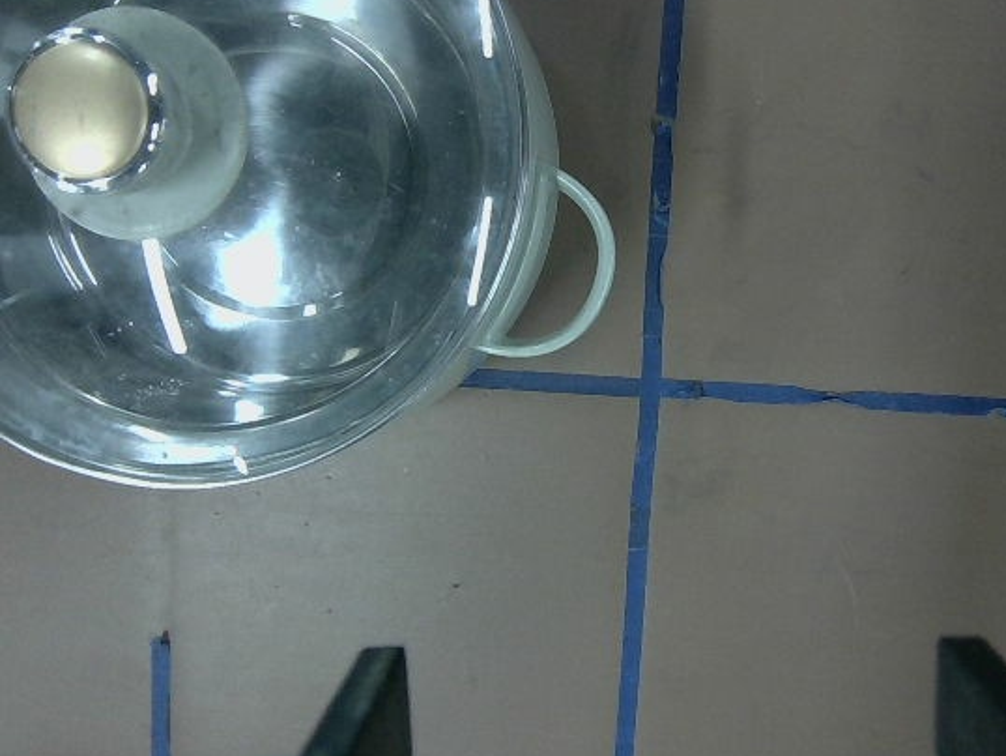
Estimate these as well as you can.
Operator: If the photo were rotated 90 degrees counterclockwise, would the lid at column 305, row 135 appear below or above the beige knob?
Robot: Above.
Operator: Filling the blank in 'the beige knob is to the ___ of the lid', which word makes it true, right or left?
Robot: Left.
